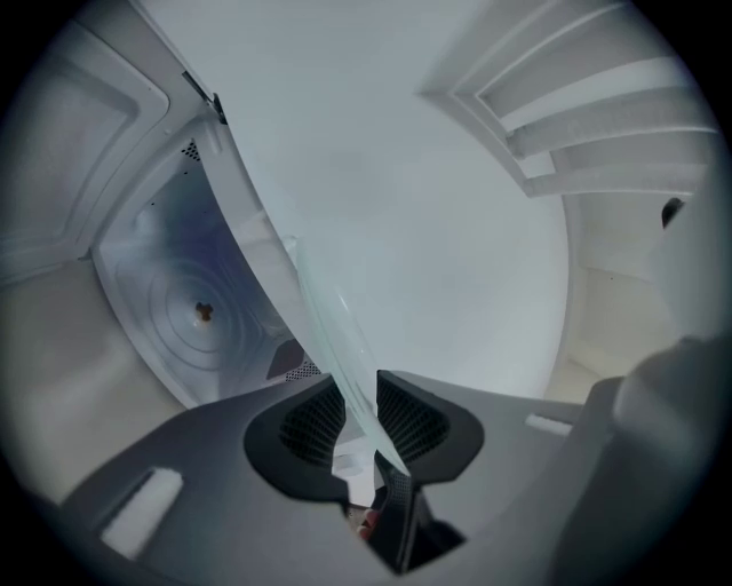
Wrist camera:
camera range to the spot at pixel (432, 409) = 2.4 in
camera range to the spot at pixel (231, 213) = 4.1 in
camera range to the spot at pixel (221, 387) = 7.6 in
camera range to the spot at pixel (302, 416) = 2.5 in
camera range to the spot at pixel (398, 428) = 3.3 in
